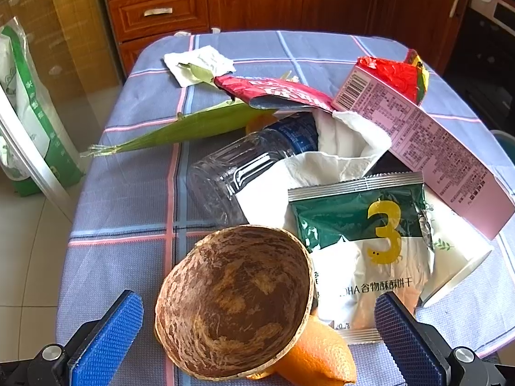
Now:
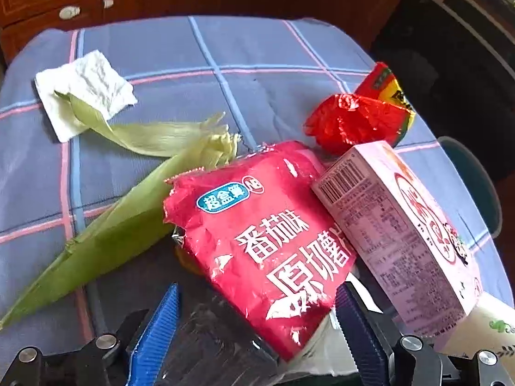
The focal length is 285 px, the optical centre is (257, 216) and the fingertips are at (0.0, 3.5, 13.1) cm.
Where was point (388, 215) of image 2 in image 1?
[393, 104]
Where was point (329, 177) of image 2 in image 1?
[342, 92]
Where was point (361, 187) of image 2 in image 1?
[367, 90]
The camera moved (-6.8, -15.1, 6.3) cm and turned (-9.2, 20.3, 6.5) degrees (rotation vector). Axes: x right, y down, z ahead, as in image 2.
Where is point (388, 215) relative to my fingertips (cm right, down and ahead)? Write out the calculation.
Same point in image 1: (393, 104)
Lens distortion: too large to triangulate
Estimated depth ≈ 16.5 cm
Right of the camera ≈ 8.2 cm
Down from the camera ≈ 0.0 cm
Offset = (right, down, depth) - fingertips = (8.2, 0.0, 16.5) - (0.0, 3.5, 13.1) = (8.2, -3.5, 3.4) cm
Between the fingers? no
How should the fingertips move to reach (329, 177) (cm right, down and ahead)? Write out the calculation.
Same point in image 1: (342, 92)
Lens distortion: too large to triangulate
Estimated depth ≈ 18.2 cm
Right of the camera = (x - centre x) × depth / focal length = (329 - 257) × 18.2 / 285 = 4.6 cm
Down from the camera = (y - centre y) × depth / focal length = (177 - 216) × 18.2 / 285 = -2.5 cm
Offset = (right, down, depth) - fingertips = (4.6, -2.5, 18.2) - (0.0, 3.5, 13.1) = (4.6, -6.0, 5.1) cm
Between the fingers? no
